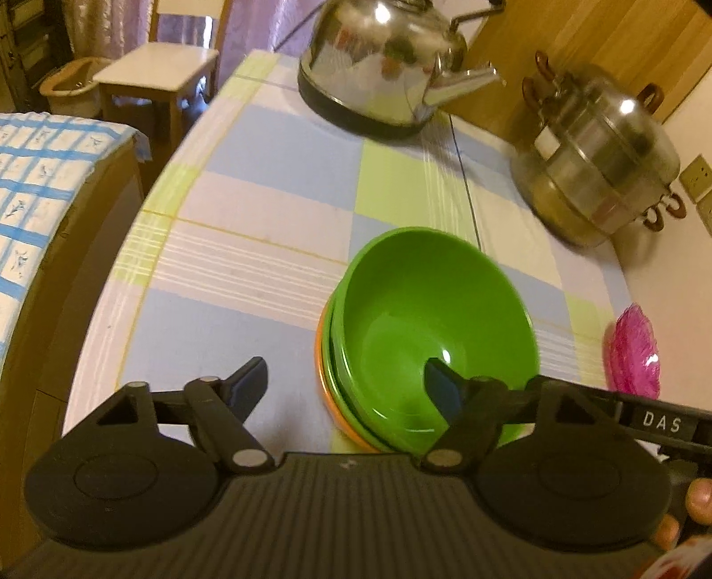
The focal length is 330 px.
[request] Give the range difference of the worktop at [267, 232] relative to point [514, 370]. Answer in a sentence.
[reply] Measured from the camera, the worktop at [267, 232] sits behind point [514, 370] by 11.9cm.
[request] How far apart are the worktop at [267, 232] and point [514, 370] in real space, point to point? Answer in a sentence.
[reply] The straight-line distance between the worktop at [267, 232] and point [514, 370] is 25.4cm.
[request] point [139, 362] or point [236, 131] nearer to camera
Answer in a sentence.
[reply] Between point [139, 362] and point [236, 131], the lens is nearest to point [139, 362].
[request] Okay, point [425, 122] versus point [264, 46]: which one's closer to the camera? Answer in a sentence.
[reply] Looking at point [425, 122] and point [264, 46], what sits nearer the lens is point [425, 122].
[request] Point [97, 391] vs point [162, 112]: is the first one nearer the camera?
[reply] Yes.
[request] how far between point [162, 112] and point [425, 122]
Answer in a sentence.
[reply] The 3D distance between point [162, 112] and point [425, 122] comes to 129.8cm.
[request] How far from point [264, 46] is point [236, 131]? Answer in a sentence.
[reply] The distance from point [236, 131] to point [264, 46] is 120.0cm.
